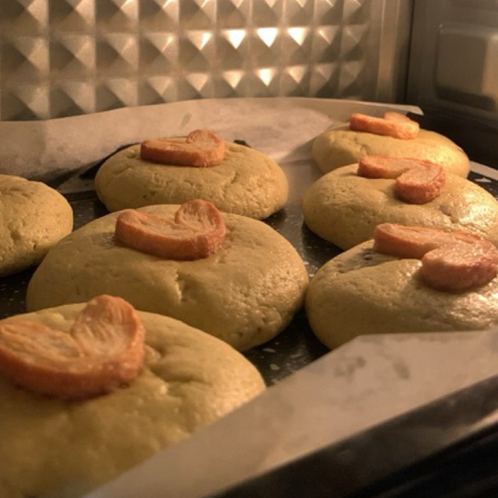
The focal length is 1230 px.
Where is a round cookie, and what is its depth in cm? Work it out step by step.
Pixel: (183, 286)
Endpoints: (38, 268), (304, 289)
Size in the image = sqrt((304 - 38)^2 + (289 - 268)^2) = 267 px
True size: about 9.0 cm
Distance = focal length * true size / size in the image = 1230 * 9.0 / 267 = 41.5 cm
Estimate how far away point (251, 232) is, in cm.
44.5
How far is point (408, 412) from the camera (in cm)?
31.4
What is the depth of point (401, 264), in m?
0.416
